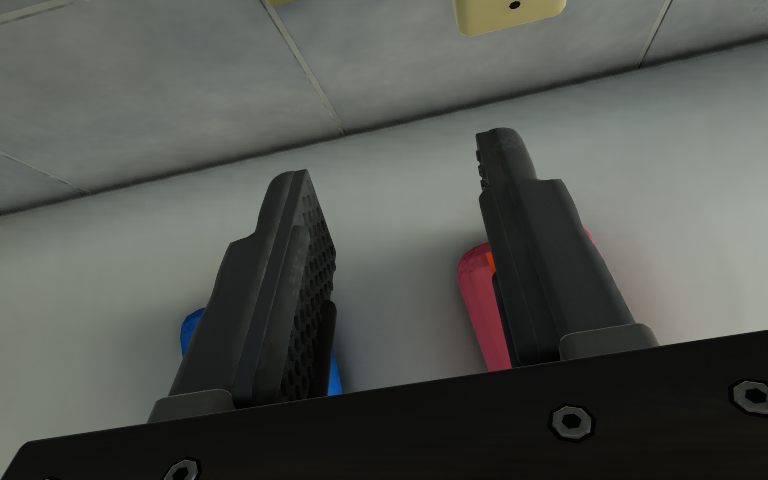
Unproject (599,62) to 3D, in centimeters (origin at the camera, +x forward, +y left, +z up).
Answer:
(37.8, -14.2, 11.7)

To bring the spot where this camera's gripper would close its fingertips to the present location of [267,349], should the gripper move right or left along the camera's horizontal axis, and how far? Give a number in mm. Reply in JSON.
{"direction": "left", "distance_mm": 24}

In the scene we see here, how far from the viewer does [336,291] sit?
0.391 metres

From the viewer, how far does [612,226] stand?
0.368m

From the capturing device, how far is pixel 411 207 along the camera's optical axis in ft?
1.295

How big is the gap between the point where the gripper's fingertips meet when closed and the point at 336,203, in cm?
25.5

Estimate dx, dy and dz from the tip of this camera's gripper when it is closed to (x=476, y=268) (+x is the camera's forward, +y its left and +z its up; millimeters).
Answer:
(174, -48, -28)

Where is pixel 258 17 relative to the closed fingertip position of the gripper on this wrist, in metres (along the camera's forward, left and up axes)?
(0.127, 0.066, 0.097)

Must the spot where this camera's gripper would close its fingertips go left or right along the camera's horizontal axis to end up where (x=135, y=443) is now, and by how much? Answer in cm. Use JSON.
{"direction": "left", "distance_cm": 3.5}

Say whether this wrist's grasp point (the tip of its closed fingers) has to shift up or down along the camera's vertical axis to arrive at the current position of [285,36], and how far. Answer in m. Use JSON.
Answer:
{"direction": "up", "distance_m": 0.094}

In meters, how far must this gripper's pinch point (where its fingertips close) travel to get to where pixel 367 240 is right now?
0.243

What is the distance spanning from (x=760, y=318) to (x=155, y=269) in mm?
398

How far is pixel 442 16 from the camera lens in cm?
30.3

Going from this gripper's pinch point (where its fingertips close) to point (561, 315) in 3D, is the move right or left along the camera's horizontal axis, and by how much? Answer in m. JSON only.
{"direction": "right", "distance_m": 0.021}

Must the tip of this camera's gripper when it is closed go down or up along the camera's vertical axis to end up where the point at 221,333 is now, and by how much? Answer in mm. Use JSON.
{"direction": "down", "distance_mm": 28}

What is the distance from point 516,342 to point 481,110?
13.25 inches

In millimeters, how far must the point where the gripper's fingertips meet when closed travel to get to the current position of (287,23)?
174

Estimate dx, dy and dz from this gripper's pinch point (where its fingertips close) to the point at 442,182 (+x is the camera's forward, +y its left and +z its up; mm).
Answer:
(242, -36, 28)

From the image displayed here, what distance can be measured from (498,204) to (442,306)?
26.8 cm

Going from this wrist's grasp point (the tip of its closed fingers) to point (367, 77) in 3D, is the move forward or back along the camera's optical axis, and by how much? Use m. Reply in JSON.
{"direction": "forward", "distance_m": 0.196}
